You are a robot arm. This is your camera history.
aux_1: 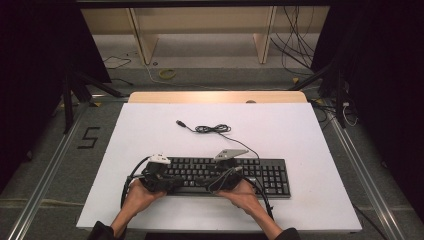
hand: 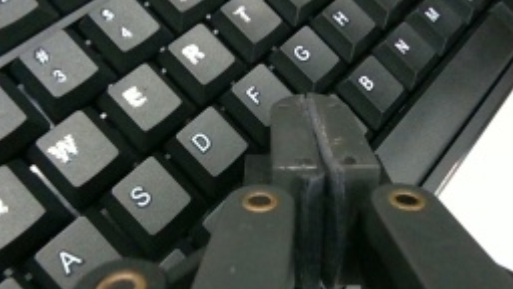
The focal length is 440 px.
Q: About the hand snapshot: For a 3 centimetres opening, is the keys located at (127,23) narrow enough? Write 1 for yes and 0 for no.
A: 1
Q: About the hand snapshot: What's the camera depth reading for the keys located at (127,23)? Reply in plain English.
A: The camera depth at the keys located at (127,23) is 10.8 centimetres.
